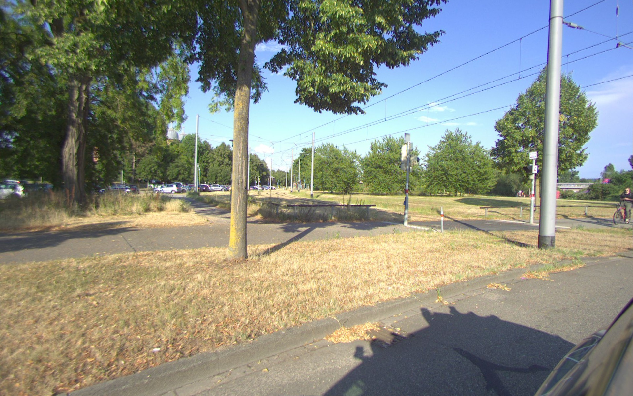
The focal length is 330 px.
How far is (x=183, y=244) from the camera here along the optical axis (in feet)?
25.4

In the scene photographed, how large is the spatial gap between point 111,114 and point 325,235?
1486 cm

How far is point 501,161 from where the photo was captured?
2367cm

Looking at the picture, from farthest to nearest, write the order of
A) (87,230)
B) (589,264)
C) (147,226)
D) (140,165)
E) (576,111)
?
(140,165) > (576,111) > (147,226) > (87,230) > (589,264)

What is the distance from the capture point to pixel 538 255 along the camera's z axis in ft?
22.9

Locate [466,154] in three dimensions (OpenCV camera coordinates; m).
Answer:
(21.69, -5.42, 46.21)

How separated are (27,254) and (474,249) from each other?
9.31 m

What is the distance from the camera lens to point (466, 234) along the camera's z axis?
10467 millimetres

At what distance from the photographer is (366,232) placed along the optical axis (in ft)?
36.3

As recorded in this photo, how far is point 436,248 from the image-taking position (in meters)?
7.80

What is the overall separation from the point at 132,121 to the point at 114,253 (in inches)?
579

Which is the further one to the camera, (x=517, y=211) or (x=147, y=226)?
(x=517, y=211)

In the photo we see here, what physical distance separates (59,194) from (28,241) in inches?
253

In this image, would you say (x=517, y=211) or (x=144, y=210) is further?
(x=517, y=211)

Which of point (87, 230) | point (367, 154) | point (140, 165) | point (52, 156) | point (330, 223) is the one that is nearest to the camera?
point (87, 230)

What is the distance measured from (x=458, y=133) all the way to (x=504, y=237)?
42.0m

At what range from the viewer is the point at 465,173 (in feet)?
149

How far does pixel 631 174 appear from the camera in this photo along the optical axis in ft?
224

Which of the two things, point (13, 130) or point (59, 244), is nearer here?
point (59, 244)

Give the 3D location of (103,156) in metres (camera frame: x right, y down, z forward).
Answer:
(-11.24, -1.97, 17.57)

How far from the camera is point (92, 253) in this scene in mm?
6197

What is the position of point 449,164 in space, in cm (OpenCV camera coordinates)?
(1921, -407, 4581)

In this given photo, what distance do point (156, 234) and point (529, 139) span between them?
24.1 meters
